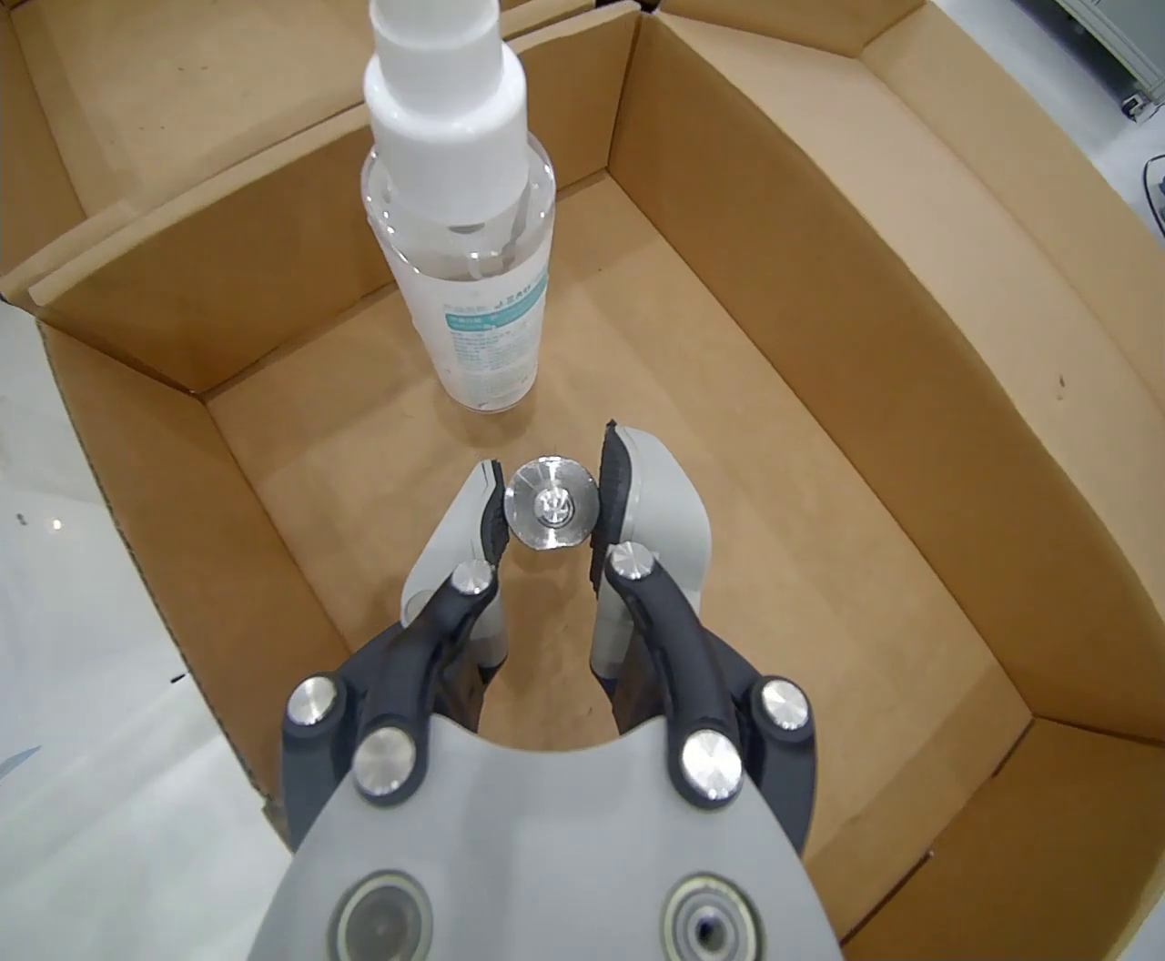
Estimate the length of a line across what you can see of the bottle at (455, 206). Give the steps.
True span ≈ 3.9 cm
Edges: (364, 206), (554, 206)
Span in pixels = 554 − 364 = 190 px
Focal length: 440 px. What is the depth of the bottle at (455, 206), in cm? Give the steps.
Depth = focal length × true span ÷ span in pixels = 440 × 3.9 ÷ 190 = 9.0 cm
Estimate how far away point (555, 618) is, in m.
0.159
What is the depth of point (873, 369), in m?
0.151
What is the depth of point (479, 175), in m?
0.073
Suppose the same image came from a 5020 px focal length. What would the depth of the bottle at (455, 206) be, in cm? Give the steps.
Depth = focal length × true span ÷ span in pixels = 5020 × 3.9 ÷ 190 = 103.0 cm
